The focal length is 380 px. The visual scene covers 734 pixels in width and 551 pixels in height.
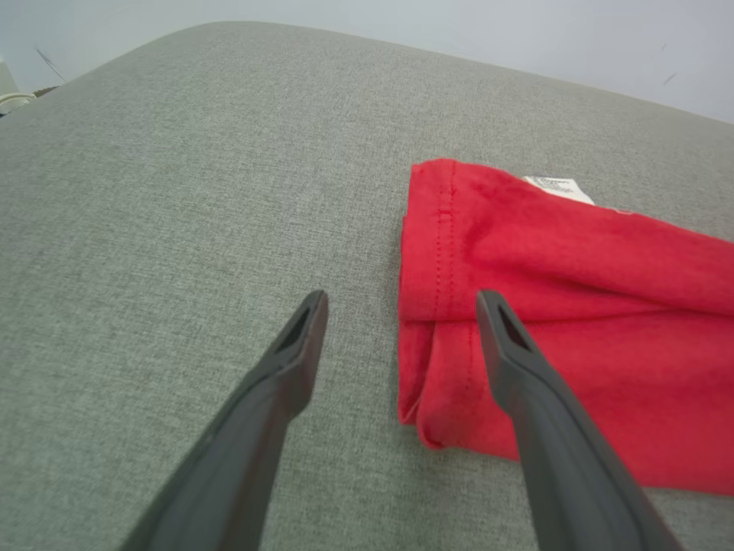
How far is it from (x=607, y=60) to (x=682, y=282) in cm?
52.3

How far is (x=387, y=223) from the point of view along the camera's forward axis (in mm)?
176

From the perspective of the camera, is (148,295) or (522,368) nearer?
(522,368)

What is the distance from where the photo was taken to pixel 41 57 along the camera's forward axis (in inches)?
25.90

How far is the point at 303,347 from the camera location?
0.085 meters

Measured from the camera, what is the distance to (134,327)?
5.67 inches

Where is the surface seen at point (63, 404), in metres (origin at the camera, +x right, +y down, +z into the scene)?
(-0.101, 0.043, 0.130)

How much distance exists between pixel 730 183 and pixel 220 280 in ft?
1.036

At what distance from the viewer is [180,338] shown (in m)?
0.143

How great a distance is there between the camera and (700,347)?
0.131m

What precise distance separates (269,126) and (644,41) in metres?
0.557

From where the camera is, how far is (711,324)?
0.138 meters

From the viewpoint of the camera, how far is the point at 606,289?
0.137 m

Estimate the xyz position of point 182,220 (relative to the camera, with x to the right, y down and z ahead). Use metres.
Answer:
(-0.082, -0.025, 0.173)

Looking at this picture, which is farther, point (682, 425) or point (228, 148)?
point (228, 148)

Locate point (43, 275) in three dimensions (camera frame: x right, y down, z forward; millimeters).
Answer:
(-129, 0, 155)

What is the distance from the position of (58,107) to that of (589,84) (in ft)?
2.033

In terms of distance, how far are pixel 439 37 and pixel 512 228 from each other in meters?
0.499

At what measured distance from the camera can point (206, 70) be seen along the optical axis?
276 mm

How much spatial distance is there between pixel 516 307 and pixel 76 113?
0.274 m

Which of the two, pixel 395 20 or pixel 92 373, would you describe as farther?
pixel 395 20

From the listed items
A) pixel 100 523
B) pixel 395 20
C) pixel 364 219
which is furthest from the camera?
pixel 395 20

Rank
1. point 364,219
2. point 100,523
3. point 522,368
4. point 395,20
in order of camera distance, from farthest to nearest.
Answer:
1. point 395,20
2. point 364,219
3. point 100,523
4. point 522,368
